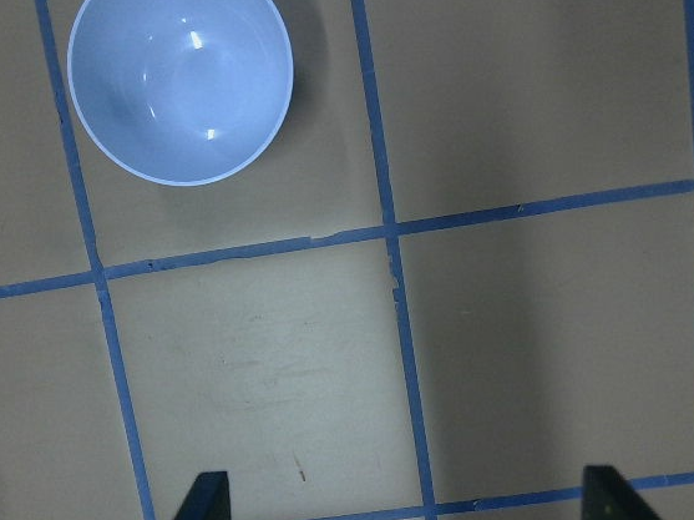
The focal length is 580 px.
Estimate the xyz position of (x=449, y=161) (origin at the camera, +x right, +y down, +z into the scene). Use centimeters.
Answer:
(7.9, -7.6, 44.8)

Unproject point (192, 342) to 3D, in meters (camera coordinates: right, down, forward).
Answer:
(-0.128, 0.068, 0.478)

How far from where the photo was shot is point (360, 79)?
1.462 feet

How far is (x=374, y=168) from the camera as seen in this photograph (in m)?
0.45

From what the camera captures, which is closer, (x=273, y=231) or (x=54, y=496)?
(x=273, y=231)

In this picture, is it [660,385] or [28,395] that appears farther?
[28,395]

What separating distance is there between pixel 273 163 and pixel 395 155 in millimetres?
96

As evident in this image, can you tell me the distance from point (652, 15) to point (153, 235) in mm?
415

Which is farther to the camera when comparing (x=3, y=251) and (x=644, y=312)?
(x=3, y=251)

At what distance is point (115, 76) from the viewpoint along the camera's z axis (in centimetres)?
42.0

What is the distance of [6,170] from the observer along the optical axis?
47.2cm

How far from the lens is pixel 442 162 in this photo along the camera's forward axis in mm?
448

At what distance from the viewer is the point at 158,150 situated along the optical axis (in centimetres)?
42.7

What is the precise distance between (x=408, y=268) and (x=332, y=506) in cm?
21.4

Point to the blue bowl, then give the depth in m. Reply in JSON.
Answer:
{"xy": [180, 91], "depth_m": 0.445}

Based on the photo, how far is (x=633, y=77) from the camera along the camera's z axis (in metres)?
0.43

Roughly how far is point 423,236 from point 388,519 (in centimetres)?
24.2

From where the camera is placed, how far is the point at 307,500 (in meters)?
0.49
